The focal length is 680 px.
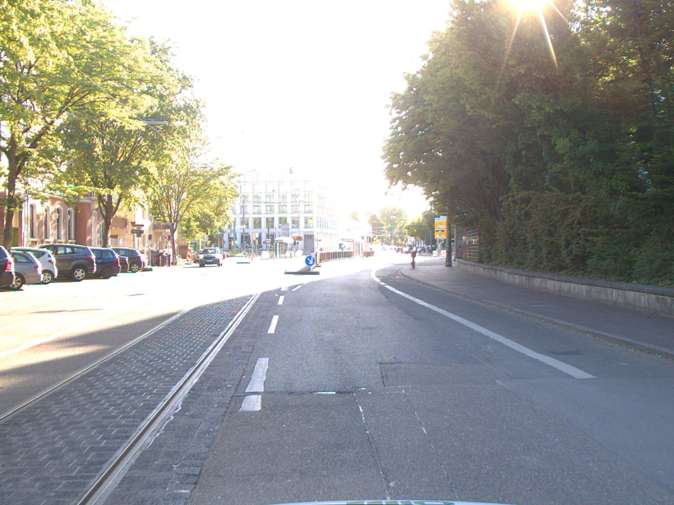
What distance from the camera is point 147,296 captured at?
2262 cm

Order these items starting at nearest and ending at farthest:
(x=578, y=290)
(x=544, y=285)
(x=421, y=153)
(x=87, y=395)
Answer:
(x=87, y=395), (x=578, y=290), (x=544, y=285), (x=421, y=153)

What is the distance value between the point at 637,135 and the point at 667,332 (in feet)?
17.3

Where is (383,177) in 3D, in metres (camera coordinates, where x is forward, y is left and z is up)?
(38.14, -2.60, 4.00)

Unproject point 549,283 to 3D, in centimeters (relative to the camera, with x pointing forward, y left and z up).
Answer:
(2181, -690, -97)

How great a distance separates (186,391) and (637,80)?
10.8m

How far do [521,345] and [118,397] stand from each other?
6484 millimetres

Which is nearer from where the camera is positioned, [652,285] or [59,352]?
[59,352]

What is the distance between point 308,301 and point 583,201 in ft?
28.4

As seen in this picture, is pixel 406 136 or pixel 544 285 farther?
pixel 406 136

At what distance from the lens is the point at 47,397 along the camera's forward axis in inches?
293

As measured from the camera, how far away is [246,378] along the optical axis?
27.2ft

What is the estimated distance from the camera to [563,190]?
2191 centimetres

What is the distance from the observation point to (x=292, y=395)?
7.43 meters

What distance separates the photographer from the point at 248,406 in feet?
22.2

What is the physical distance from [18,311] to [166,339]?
8.84 metres

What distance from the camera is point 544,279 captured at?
2243 cm

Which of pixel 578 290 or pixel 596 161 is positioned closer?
pixel 596 161

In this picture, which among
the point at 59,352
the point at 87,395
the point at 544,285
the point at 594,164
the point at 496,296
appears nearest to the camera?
the point at 87,395

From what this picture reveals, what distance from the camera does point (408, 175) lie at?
38197 millimetres

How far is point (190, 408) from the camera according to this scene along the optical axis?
22.0 feet

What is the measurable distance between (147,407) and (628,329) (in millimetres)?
9036

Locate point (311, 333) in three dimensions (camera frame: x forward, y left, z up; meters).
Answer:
(12.55, 0.45, -1.42)
